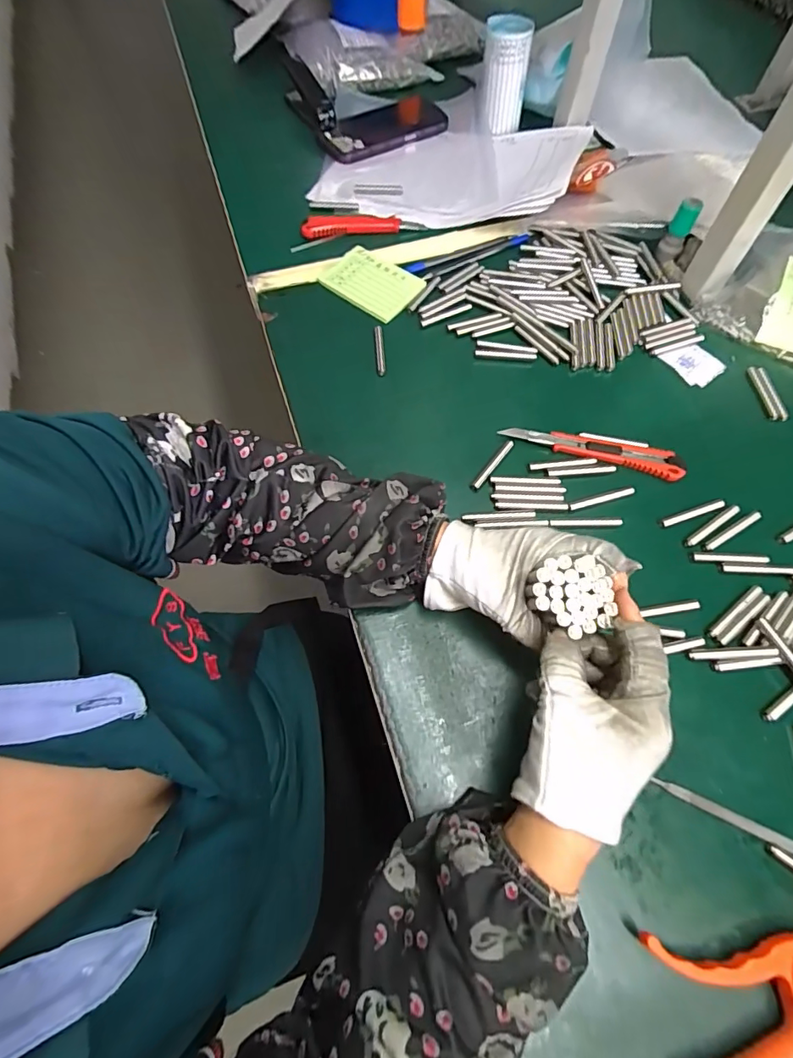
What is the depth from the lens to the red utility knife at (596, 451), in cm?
42.4
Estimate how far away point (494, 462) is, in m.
0.416
